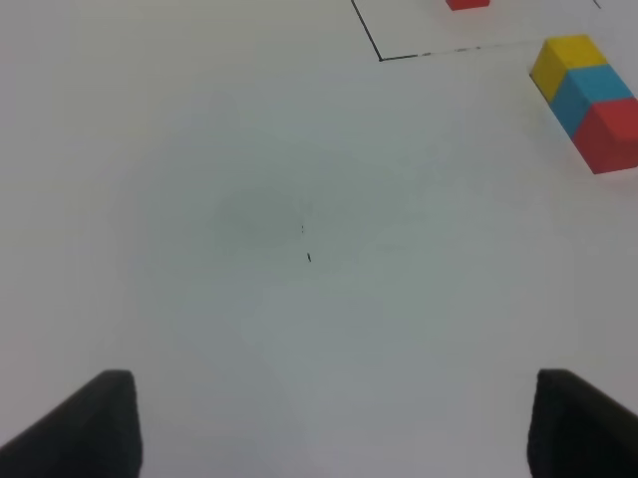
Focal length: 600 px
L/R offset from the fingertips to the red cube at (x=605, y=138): Right by 20.6 cm
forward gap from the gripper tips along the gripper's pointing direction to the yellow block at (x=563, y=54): 40.6 cm
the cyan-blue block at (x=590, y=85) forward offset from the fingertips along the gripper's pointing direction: 37.5 cm
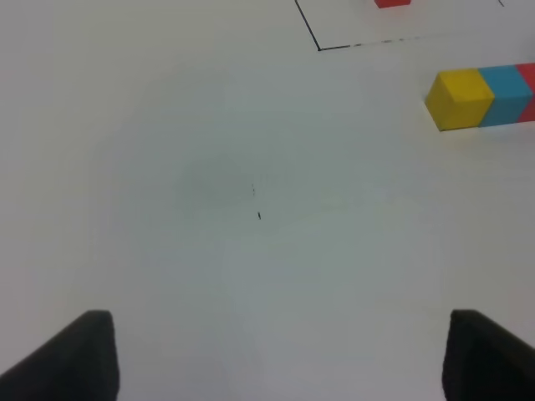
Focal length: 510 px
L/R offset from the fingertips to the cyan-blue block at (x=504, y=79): Right by 20.8 cm
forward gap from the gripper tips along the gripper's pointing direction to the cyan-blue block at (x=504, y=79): 36.4 cm
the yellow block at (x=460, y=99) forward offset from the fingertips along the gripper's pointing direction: 34.1 cm
